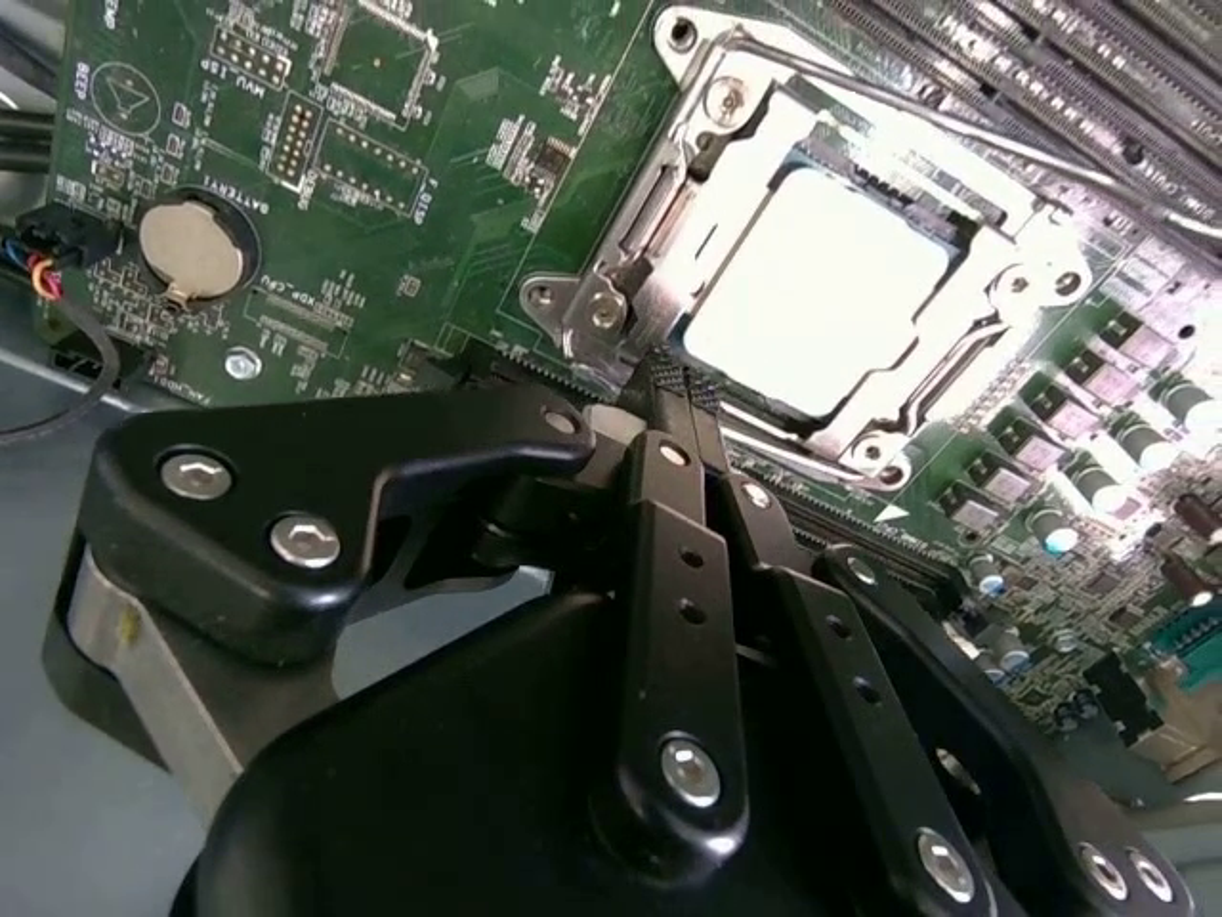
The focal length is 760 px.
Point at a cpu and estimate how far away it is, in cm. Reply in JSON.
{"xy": [820, 289], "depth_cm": 14.9}
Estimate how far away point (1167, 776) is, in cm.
20.4
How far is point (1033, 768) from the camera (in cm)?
8.6
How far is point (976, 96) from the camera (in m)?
0.134
